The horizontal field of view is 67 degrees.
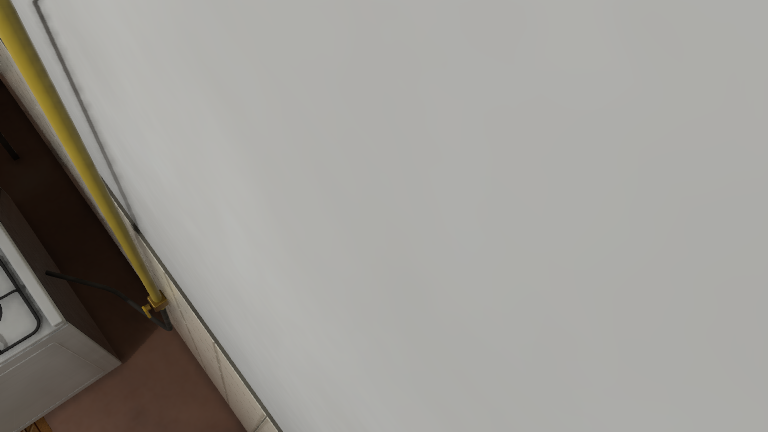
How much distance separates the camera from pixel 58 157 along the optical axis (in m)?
2.230

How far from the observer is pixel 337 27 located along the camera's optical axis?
138 millimetres

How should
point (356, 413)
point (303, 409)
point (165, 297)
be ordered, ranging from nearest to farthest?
point (356, 413) < point (303, 409) < point (165, 297)

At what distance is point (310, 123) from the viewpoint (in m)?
0.182

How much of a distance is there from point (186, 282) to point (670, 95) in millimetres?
854

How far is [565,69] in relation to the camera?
9.2 cm

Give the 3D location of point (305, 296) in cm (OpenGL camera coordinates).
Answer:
(-4.3, -4.4, -31.3)

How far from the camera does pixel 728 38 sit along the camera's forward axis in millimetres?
70

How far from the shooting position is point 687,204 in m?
0.087

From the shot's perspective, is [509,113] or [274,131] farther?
[274,131]

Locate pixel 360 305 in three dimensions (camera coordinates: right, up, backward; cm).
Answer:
(-1.0, -3.8, -24.4)

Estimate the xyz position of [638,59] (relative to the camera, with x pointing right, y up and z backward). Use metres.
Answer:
(0.035, 0.022, -0.081)

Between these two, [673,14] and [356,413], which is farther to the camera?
[356,413]

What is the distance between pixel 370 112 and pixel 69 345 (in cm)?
188.2

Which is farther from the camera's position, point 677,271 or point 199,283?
point 199,283

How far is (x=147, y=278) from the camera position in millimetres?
1235

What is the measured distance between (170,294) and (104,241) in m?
1.460

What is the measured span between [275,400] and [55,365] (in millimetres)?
1363

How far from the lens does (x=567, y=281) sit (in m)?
0.121

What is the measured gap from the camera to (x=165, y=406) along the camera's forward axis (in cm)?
231.4

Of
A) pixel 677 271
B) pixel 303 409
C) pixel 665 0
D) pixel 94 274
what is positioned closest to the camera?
pixel 665 0

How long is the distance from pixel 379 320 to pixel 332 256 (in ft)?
0.106

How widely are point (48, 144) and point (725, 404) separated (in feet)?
8.729
